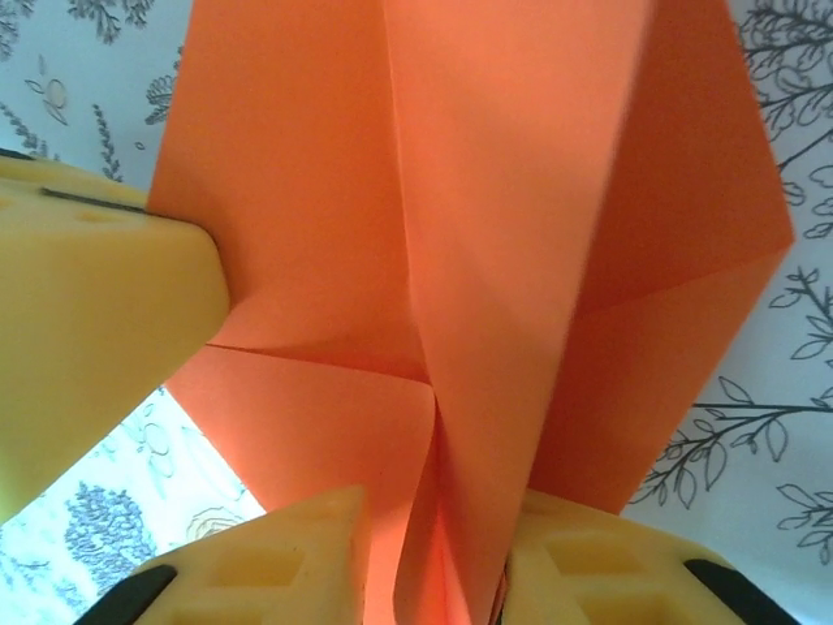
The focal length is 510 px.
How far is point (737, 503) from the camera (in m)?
0.085
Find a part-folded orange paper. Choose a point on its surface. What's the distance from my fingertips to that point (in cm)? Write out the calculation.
Where the fingertips would meet: pixel (426, 505), depth ~ 9.3 cm
Part-folded orange paper: pixel (421, 169), depth ~ 7.5 cm
Forward = object depth - fingertip depth = 7.5 - 9.3 = -1.8 cm
Right of the fingertips ~ -0.1 cm
Down from the fingertips ~ -5.7 cm
Straight-line distance = sqrt(forward**2 + right**2 + down**2) = sqrt((-1.8)**2 + (-0.1)**2 + (-5.7)**2) = 6.0 cm
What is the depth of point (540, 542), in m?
0.068
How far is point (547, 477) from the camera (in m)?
0.086
